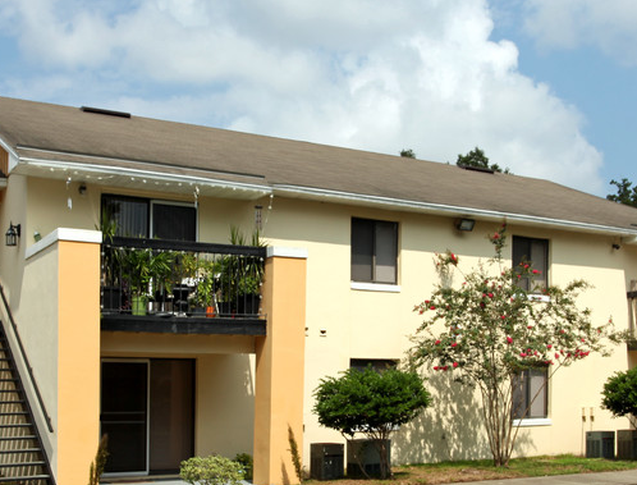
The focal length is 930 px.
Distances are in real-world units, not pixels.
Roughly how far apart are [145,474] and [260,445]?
2749 millimetres

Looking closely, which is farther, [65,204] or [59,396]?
[65,204]

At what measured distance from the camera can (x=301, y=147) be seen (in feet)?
75.5

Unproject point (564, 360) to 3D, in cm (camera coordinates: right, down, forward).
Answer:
(529, 253, 1978)

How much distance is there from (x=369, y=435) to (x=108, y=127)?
8.51m

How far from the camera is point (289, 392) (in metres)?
15.0

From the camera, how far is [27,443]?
1439 centimetres

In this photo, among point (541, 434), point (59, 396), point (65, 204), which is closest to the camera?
point (59, 396)

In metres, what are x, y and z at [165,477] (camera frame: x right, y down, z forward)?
(-2.71, 4.16, 16.13)

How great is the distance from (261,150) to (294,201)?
3841 millimetres

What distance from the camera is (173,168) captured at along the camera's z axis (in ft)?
52.1

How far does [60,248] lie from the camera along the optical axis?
43.8ft

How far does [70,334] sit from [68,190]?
3.16 meters

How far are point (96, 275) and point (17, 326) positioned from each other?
337 cm

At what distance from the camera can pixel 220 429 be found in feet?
55.2

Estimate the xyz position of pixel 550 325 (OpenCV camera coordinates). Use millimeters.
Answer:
(4771, 1714, 18955)

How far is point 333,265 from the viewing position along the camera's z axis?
696 inches

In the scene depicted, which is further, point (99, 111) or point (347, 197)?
point (99, 111)

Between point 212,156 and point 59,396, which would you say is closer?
point 59,396

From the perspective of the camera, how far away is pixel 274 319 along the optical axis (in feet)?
49.0

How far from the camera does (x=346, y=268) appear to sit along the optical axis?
58.5ft

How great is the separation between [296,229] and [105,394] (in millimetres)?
4600

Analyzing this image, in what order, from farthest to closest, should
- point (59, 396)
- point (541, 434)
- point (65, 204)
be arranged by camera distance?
point (541, 434), point (65, 204), point (59, 396)
